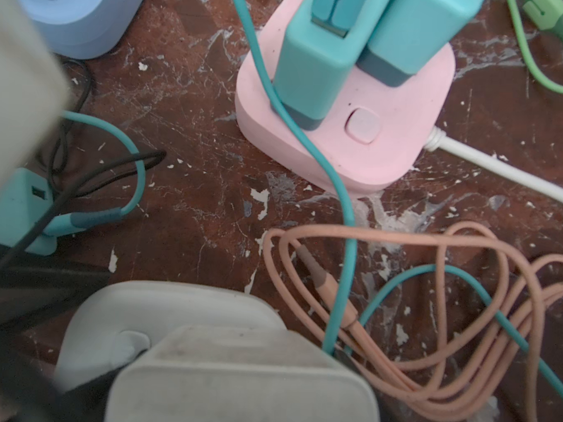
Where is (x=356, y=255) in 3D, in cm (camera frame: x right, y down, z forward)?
(4.0, 2.3, 16.3)

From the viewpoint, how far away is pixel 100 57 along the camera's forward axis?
0.159 meters

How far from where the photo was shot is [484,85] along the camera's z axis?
198 millimetres

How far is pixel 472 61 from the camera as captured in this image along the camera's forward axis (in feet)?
0.657

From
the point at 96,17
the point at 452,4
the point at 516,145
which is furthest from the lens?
the point at 516,145

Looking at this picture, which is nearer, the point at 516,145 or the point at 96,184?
the point at 96,184

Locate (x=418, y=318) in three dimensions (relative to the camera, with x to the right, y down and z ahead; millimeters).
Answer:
(69, 52, 162)

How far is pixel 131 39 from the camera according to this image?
16.5cm

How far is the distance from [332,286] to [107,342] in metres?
0.102

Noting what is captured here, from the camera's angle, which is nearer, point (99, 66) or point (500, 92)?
point (99, 66)

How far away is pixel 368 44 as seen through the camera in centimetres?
13.4

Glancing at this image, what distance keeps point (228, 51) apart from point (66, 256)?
149 mm

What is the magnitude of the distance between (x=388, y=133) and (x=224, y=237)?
0.318ft

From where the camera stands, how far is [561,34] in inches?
8.05

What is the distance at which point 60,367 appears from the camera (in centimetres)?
10.2

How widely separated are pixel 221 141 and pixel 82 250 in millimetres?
96

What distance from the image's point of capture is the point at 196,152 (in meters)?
0.158

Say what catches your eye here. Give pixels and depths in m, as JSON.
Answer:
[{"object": "pink socket", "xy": [345, 124], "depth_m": 0.142}]
